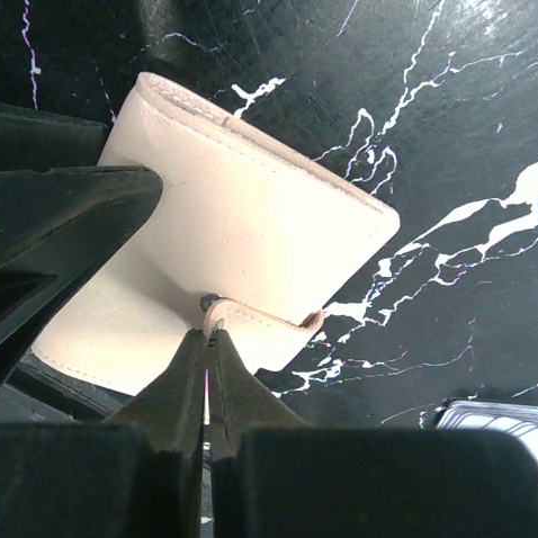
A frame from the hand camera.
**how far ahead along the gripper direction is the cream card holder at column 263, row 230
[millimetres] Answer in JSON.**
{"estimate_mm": 14}

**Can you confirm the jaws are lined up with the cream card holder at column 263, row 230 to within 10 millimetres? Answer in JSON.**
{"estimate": false}

